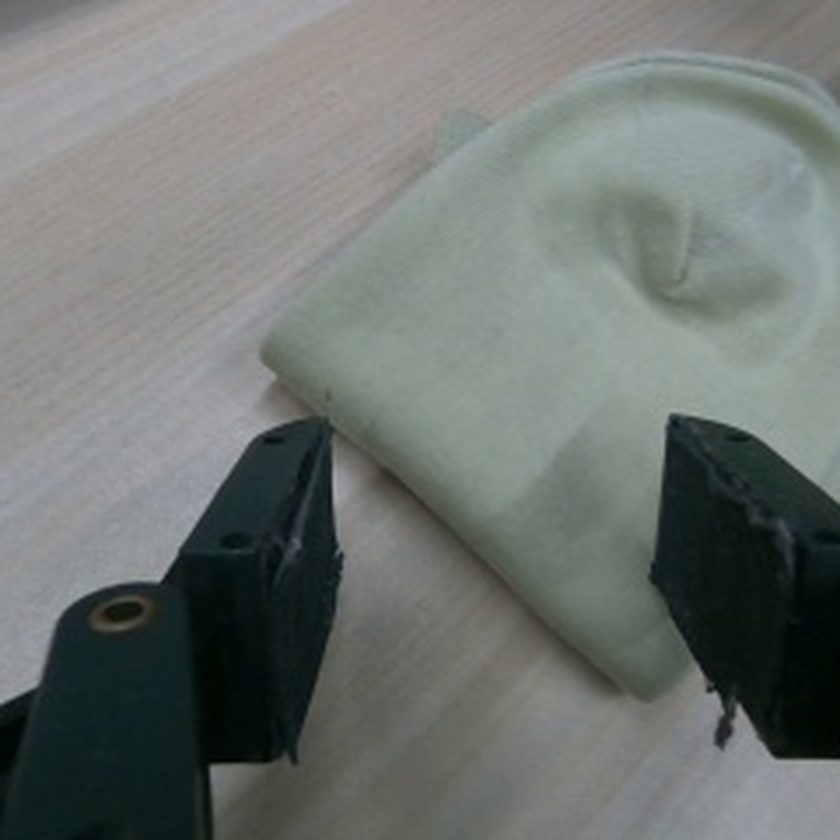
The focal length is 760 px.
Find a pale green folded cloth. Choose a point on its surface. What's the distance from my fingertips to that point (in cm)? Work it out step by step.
Where the fingertips would meet: at (506, 470), depth ≈ 11.4 cm
Pale green folded cloth: at (645, 330), depth ≈ 11.1 cm
Forward = object depth − fingertip depth = 11.1 − 11.4 = -0.3 cm
Right of the fingertips ≈ 2.0 cm
Down from the fingertips ≈ -2.1 cm
Total distance = √(forward² + right² + down²) = √((-0.3)² + 2.0² + (-2.1)²) = 2.9 cm
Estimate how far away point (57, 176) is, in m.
0.136
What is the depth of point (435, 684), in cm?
11.1
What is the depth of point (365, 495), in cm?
12.1
